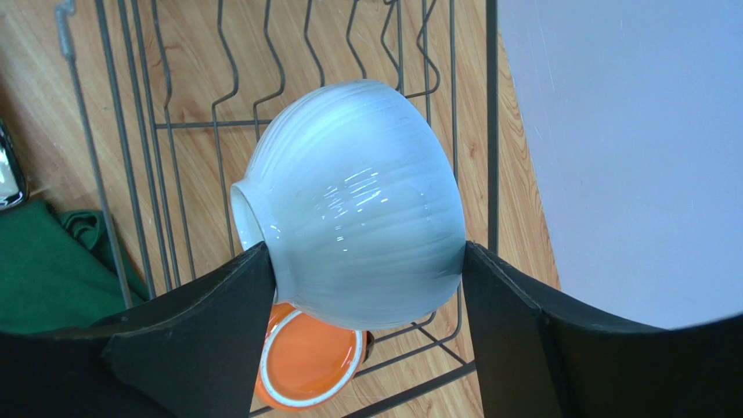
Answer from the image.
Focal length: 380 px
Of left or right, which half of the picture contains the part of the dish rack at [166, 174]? left
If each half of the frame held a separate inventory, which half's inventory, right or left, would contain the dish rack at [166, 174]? left
